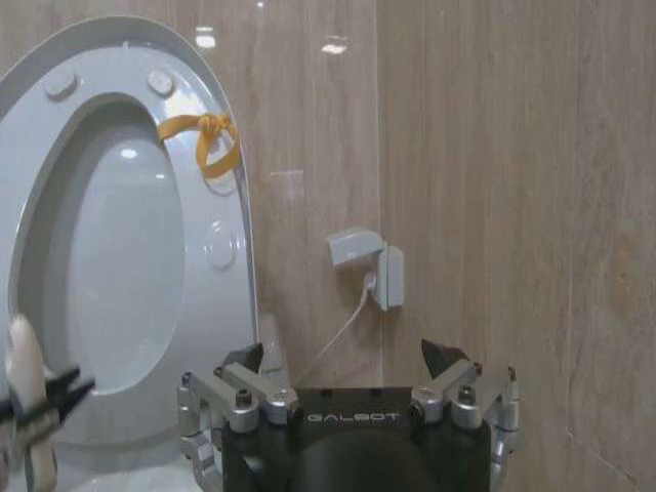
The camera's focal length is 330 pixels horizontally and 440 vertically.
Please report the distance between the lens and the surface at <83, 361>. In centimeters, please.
approximately 44.6 cm
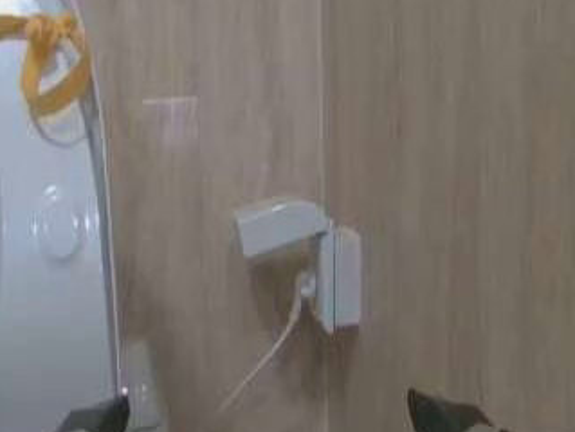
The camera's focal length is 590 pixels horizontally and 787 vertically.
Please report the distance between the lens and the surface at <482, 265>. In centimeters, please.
approximately 47.9 cm
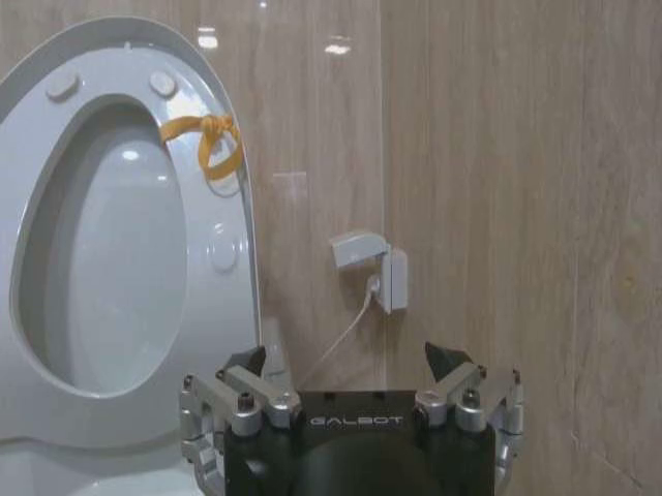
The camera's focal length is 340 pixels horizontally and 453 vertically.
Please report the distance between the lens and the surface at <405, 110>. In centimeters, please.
approximately 68.5 cm
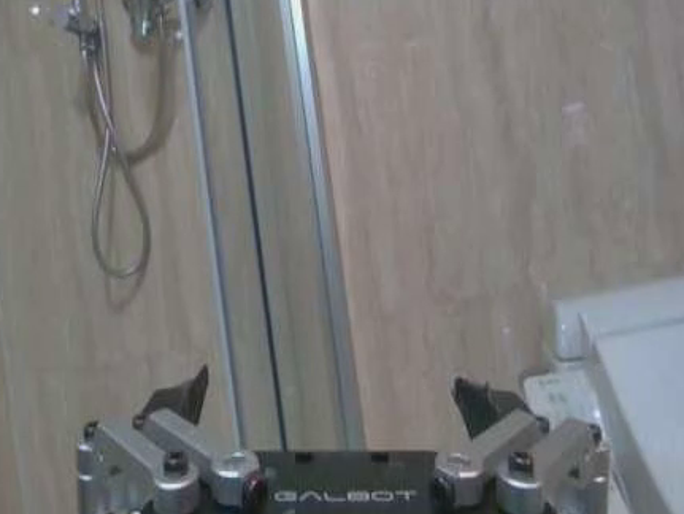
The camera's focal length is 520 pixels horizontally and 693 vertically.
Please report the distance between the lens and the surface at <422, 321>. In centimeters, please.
approximately 102.9 cm
